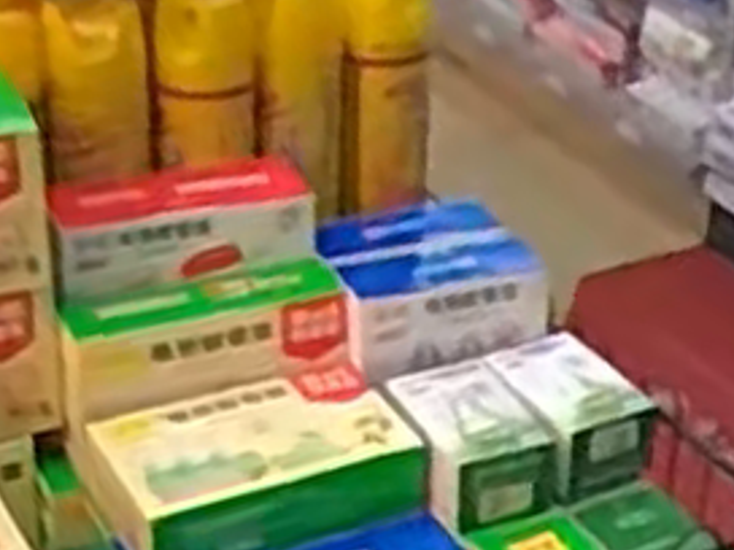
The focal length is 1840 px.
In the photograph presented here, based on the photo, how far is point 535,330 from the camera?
1191mm

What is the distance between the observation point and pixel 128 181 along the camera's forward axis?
3.845 ft

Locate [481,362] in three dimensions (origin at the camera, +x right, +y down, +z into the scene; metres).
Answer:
(0.073, 0.056, 1.173)

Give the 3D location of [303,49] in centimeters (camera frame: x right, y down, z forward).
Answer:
(-4.1, -14.9, 122.4)

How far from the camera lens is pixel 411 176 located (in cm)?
131.3

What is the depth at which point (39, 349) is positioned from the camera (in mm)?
1102

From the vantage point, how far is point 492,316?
1.18 metres

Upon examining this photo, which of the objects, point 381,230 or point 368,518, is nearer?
point 368,518

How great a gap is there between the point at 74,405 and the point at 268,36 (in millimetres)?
273

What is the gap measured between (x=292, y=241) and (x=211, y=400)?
12.0 centimetres

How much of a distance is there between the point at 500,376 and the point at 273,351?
14.6 centimetres

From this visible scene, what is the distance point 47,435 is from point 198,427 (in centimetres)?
10.5

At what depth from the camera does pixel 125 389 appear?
3.633ft

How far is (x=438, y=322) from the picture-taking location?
46.31 inches

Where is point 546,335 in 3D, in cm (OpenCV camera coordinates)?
(11.6, 3.9, 118.8)

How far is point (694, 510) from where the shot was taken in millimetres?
1103

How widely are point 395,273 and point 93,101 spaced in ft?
0.73

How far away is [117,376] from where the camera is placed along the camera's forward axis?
3.623 ft

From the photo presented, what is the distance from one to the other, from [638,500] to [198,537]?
0.876 feet
